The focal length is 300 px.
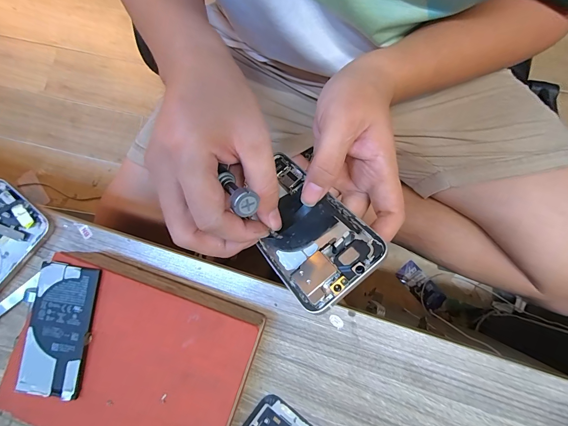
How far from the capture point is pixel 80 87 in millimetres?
1094

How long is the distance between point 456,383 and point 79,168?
1.25 m

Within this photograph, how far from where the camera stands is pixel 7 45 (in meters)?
1.21

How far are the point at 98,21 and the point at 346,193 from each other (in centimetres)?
137.8

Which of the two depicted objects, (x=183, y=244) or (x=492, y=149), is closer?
(x=183, y=244)

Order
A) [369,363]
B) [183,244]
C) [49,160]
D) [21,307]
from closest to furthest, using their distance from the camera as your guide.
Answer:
[183,244] < [369,363] < [21,307] < [49,160]

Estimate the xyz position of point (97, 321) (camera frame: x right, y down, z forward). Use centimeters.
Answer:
(-13.2, 7.7, 21.4)

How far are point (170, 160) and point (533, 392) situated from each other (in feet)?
0.99

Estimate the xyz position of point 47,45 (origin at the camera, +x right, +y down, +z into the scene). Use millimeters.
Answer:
(-869, -614, 1122)

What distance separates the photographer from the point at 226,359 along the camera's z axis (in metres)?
0.20

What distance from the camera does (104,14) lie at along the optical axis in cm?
114.4

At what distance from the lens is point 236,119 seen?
0.20 m

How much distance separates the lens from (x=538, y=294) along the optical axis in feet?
1.14

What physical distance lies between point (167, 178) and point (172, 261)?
0.09 metres

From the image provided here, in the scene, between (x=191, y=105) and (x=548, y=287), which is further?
(x=548, y=287)

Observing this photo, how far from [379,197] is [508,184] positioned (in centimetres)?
22.3

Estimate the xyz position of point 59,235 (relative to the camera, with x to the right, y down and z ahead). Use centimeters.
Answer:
(-19.5, 1.9, 26.4)

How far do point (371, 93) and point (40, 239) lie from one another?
30.0 cm

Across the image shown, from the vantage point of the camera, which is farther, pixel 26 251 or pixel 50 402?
pixel 26 251

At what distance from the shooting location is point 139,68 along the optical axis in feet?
3.66

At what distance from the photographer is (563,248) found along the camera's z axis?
0.32 meters

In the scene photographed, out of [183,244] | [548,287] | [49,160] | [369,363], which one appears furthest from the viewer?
[49,160]

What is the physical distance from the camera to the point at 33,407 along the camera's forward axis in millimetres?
207
